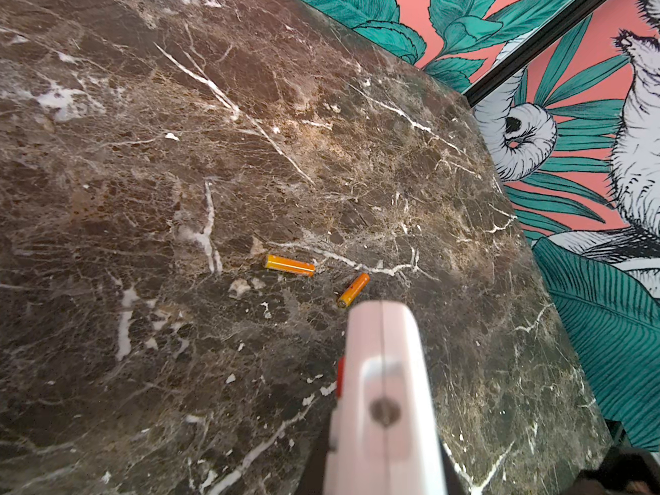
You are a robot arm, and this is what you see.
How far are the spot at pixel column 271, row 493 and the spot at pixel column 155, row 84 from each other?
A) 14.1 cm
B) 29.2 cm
B)

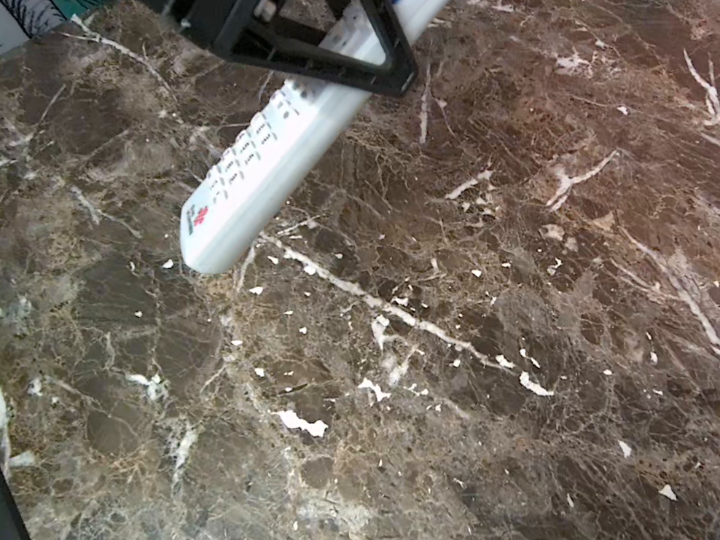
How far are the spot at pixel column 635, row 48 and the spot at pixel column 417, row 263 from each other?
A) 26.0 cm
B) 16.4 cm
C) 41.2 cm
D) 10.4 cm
A)

